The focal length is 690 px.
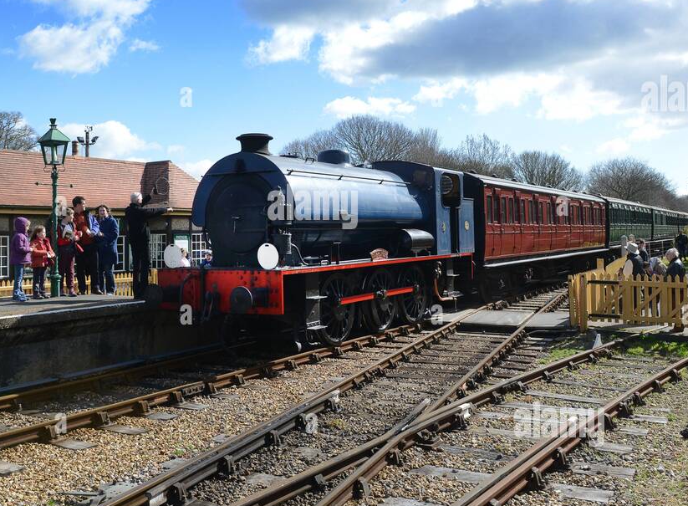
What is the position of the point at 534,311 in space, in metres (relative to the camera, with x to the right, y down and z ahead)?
(4.29, 1.32, 15.71)

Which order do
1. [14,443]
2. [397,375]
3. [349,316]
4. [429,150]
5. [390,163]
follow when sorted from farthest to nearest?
[429,150] → [390,163] → [349,316] → [397,375] → [14,443]

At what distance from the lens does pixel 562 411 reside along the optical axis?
764cm

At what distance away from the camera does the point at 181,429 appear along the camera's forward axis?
22.9 ft

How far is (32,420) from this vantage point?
7.35m

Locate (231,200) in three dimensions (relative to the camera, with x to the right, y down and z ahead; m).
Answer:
(-1.78, -0.84, 10.77)

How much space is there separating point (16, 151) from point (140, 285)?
15.5 m

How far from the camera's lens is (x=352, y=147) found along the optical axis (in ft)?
183

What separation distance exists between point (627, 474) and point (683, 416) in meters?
2.31

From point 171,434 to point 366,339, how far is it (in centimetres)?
541

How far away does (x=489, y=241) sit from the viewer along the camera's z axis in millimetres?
16456

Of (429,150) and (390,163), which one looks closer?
(390,163)

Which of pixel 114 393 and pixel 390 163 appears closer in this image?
pixel 114 393

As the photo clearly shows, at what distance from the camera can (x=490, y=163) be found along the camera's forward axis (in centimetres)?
6550

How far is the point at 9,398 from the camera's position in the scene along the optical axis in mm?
7781

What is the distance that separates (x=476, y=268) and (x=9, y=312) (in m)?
10.3

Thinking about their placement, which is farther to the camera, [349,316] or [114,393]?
[349,316]

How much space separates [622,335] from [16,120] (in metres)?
49.7

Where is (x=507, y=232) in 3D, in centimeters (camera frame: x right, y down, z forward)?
(410, -51, 1750)

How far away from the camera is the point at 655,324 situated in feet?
43.6

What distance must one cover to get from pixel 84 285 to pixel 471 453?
9.72 meters

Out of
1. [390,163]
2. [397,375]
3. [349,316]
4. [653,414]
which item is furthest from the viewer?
[390,163]

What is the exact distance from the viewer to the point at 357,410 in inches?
303
